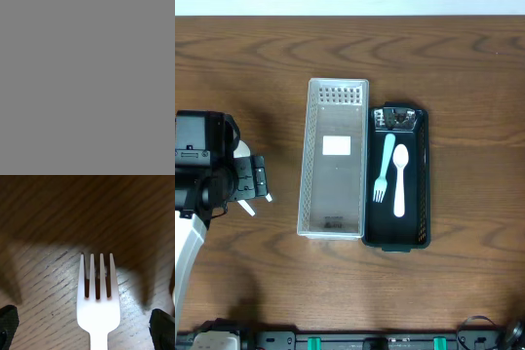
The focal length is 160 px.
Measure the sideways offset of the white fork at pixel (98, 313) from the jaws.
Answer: Roughly 0.9 centimetres to the right for the white fork at pixel (98, 313).
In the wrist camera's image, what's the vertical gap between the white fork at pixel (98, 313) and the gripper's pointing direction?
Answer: Should be 0.7 centimetres up.
